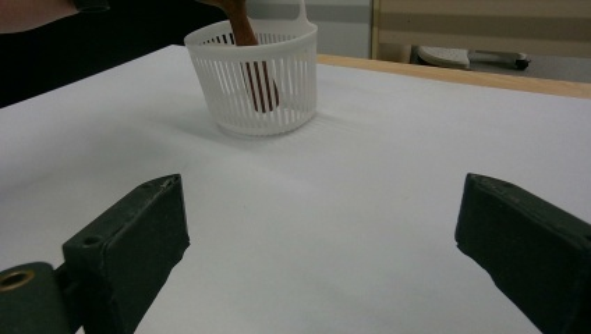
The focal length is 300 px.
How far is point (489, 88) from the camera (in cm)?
35.2
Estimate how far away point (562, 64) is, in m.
1.67
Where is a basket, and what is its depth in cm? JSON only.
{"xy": [259, 82], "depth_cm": 27.9}
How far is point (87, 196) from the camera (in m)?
0.27
